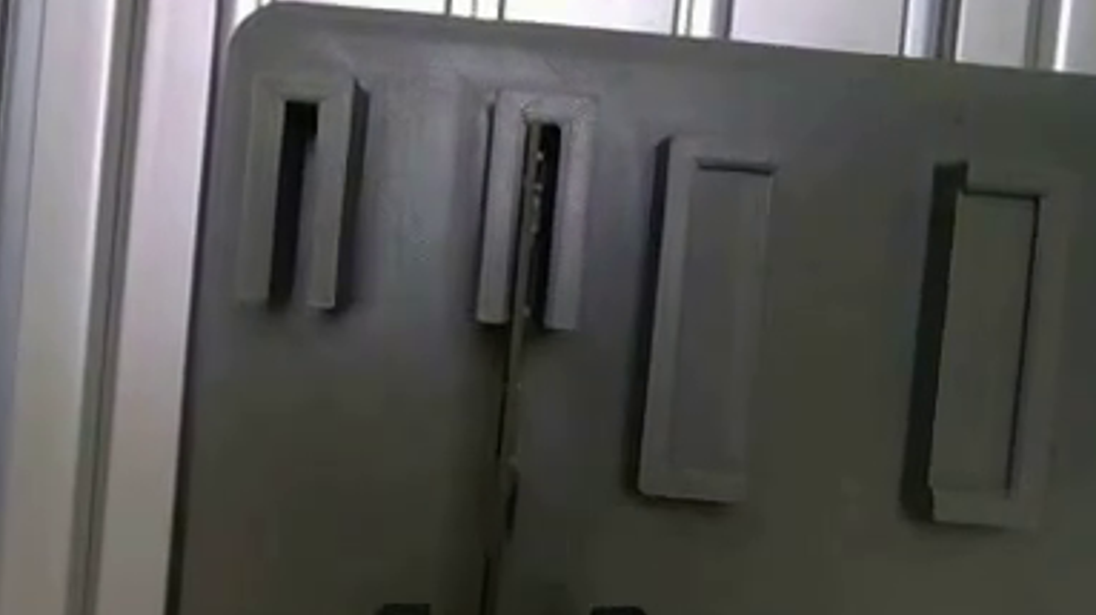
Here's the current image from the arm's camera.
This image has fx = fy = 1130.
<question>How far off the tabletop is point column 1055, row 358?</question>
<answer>It's 0.7 inches up.</answer>
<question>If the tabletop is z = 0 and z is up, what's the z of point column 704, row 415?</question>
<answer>Its height is 0.6 inches.</answer>
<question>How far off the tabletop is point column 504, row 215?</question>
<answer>Its height is 1.1 inches.</answer>
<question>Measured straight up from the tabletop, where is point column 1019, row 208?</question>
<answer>It's 0.6 inches up.</answer>
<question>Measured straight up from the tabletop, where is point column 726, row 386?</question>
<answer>Its height is 0.6 inches.</answer>
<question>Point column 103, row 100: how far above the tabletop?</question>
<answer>Its height is 0.0 inches.</answer>
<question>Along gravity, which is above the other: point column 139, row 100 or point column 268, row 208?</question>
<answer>It's point column 268, row 208.</answer>
